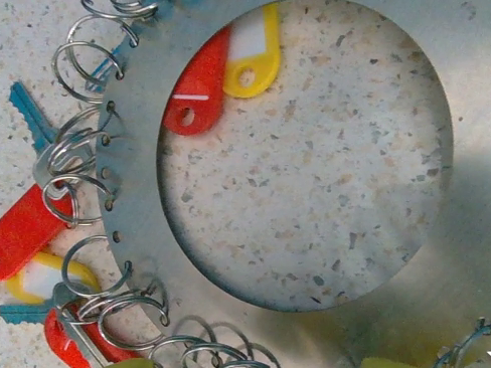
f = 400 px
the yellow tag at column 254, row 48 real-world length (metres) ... 0.026
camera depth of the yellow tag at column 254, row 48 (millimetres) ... 119
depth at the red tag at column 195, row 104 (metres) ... 0.124
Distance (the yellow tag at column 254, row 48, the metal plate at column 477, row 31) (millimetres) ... 59
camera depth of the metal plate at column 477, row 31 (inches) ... 3.6
